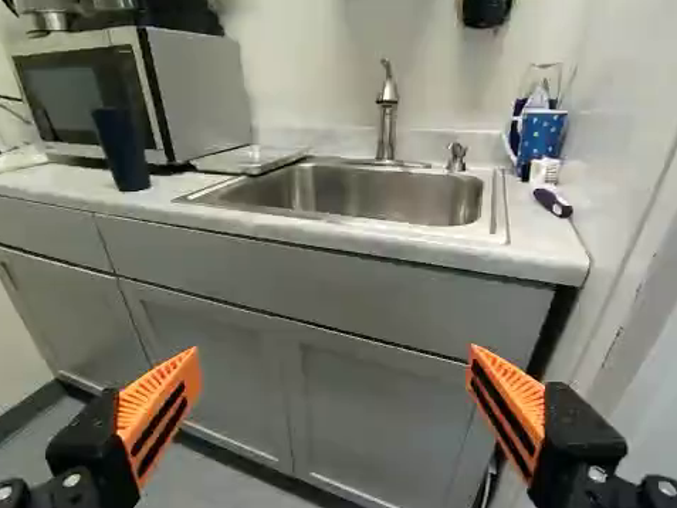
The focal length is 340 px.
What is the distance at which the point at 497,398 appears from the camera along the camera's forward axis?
14.3cm

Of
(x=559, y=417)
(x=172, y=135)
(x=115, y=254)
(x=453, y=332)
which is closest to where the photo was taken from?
(x=559, y=417)

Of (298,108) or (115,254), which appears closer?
(115,254)

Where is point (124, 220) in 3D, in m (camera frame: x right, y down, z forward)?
(-0.439, -0.067, 0.691)

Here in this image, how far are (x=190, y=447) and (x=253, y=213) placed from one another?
2.672 ft

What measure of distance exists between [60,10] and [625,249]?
1284 mm

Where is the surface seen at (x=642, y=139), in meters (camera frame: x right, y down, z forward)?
(0.308, -0.115, 0.353)

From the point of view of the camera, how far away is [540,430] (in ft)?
0.377

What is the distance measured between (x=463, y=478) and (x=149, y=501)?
808 mm

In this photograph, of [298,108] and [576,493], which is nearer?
[576,493]

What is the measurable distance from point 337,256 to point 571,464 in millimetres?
452

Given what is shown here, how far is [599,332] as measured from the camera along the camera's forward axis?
1.154 feet

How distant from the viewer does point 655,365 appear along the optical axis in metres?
0.298

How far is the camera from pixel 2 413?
40.93 inches

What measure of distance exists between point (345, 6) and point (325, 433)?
1064mm

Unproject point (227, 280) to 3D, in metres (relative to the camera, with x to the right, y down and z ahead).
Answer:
(-0.216, 0.052, 0.653)

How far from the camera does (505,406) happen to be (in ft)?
0.446

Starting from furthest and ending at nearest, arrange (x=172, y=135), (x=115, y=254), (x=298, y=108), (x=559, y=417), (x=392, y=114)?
(x=298, y=108)
(x=392, y=114)
(x=172, y=135)
(x=115, y=254)
(x=559, y=417)

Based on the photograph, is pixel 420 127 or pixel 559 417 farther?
pixel 420 127

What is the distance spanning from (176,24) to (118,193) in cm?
47.0

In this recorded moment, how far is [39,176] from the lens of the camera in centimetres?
85.8

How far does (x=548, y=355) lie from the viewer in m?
0.490

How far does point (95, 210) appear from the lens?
71.4 cm
